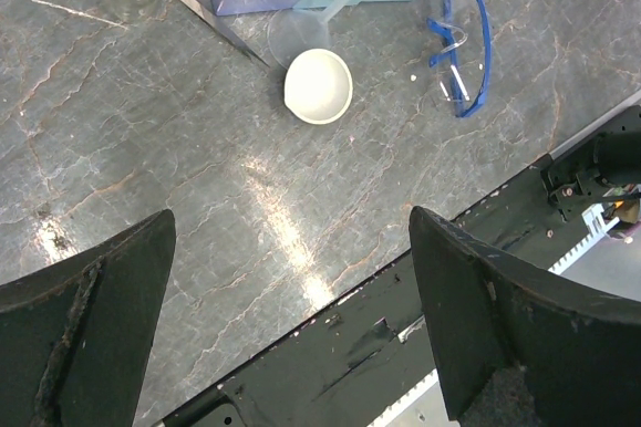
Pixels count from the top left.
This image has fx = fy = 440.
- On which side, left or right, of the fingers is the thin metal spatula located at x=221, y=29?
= left
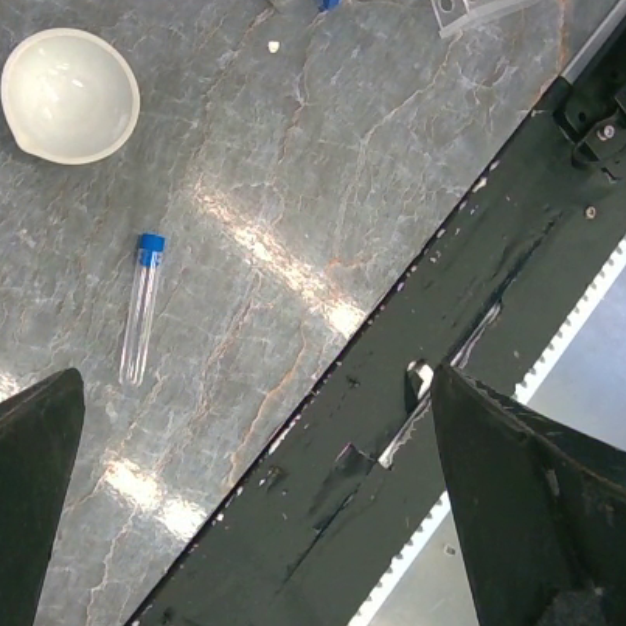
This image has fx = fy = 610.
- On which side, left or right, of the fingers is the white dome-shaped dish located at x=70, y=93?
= left
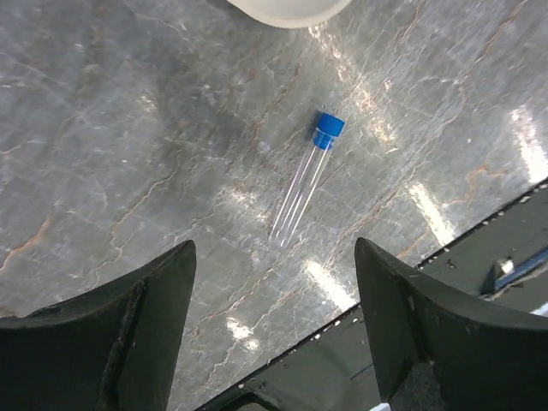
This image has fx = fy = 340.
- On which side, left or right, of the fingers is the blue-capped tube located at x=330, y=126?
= right
